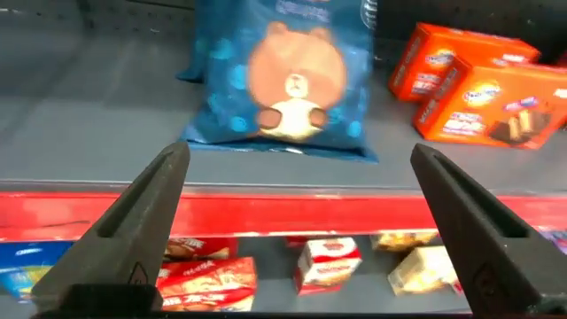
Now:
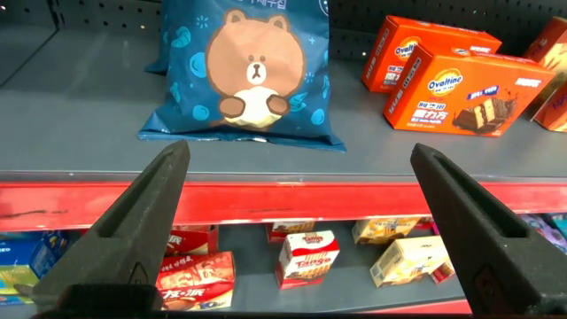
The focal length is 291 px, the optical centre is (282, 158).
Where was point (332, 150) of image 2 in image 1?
[365, 161]
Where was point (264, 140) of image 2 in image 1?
[299, 151]
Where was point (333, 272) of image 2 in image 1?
[352, 279]
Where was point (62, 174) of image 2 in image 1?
[102, 185]
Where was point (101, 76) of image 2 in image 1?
[134, 84]
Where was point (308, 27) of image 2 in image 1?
[350, 39]
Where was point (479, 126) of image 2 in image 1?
[513, 137]
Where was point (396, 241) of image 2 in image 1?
[416, 249]
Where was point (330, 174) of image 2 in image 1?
[364, 186]
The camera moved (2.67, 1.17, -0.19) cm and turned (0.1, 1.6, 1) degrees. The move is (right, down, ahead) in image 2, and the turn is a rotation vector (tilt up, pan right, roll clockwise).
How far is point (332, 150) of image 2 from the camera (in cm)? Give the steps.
Match in image 1: (365, 161)
Lens distortion: small
With the camera's turn undone = (365, 161) rotated by (-0.1, -1.6, -1) degrees = (356, 160)
Shift in x = 356 − 332 = 24 px
Pixels from centre = 356 − 282 = 74 px
Depth = (focal length × move right − pixels from centre × move ahead) ÷ shift = (291 × 2.67 − 74 × (-0.19)) ÷ 24 = (776.97 − (-14.06)) ÷ 24 = 791.03 ÷ 24 = 33.0 cm
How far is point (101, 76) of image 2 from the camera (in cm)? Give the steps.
Match in image 1: (134, 84)
Lens distortion: small
With the camera's turn undone = (134, 84) rotated by (-0.1, -1.6, -1) degrees = (122, 86)
Shift in x = 122 − 101 = 21 px
Pixels from centre = 122 − 282 = -160 px
Depth = (focal length × move right − pixels from centre × move ahead) ÷ shift = (291 × 2.67 − (-160) × (-0.19)) ÷ 21 = (776.97 − 30.4) ÷ 21 = 746.57 ÷ 21 = 35.6 cm
